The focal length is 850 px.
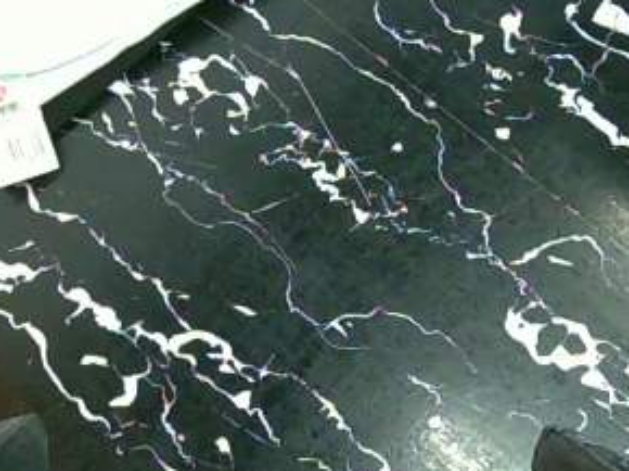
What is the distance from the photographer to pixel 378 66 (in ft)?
1.343

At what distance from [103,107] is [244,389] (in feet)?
0.492

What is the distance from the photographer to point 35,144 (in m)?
0.386

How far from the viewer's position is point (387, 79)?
407 millimetres

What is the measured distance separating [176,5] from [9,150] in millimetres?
101

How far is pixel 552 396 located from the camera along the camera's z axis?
1.172 feet

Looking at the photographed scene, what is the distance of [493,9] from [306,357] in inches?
7.46

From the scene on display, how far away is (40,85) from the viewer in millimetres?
387

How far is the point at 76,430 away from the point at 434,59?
235 millimetres

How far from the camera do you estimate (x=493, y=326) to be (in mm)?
368

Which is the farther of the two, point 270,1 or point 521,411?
point 270,1

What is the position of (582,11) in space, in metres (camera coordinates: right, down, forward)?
(0.127, -0.105, 0.416)

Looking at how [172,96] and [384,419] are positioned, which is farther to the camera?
[172,96]

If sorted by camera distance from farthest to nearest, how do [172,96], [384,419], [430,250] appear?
[172,96] → [430,250] → [384,419]

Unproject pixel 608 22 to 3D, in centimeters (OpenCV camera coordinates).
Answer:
(13.9, -9.9, 41.4)

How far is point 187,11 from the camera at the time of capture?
0.416 meters

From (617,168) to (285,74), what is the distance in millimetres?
158

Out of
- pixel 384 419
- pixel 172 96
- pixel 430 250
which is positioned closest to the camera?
pixel 384 419

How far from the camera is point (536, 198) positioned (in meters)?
0.387

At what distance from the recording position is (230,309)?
37.2 centimetres

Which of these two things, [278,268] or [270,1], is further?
[270,1]

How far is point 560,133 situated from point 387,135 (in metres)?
0.080

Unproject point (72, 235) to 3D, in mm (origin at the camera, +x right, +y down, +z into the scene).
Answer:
(-109, 0, 385)
